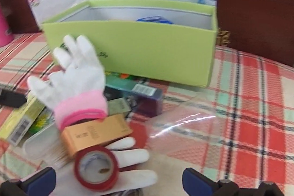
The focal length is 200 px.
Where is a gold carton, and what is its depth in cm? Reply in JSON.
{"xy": [93, 134], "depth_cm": 22.4}
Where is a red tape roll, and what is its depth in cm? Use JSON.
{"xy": [96, 169], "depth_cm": 21.5}
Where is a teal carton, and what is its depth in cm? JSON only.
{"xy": [139, 94], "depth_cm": 26.1}
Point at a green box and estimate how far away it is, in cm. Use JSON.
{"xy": [131, 53], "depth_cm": 27.8}
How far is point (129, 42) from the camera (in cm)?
26.5
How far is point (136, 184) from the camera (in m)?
0.200
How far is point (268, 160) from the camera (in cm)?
20.7
